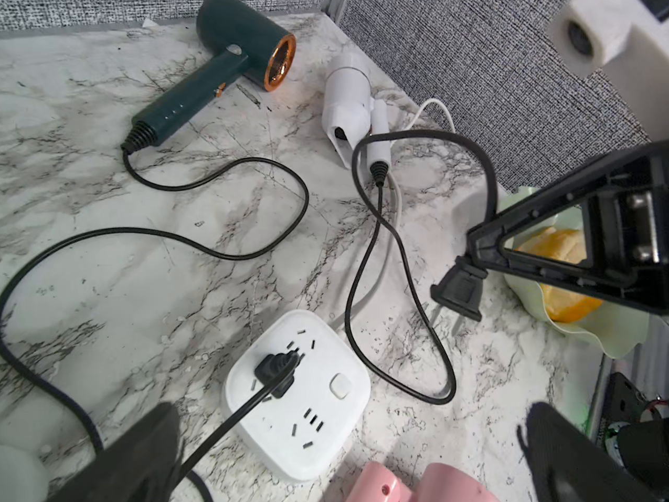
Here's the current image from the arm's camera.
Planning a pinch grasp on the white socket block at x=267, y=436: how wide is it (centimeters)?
My estimate is 9.5 cm.
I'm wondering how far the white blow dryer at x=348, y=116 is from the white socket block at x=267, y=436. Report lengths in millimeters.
roughly 314 mm
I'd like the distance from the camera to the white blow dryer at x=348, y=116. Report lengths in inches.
Close to 16.5 in.
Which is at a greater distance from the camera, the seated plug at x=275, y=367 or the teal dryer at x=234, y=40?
The teal dryer lies farther out.
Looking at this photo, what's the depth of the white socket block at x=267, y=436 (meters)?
About 0.239 m from the camera.
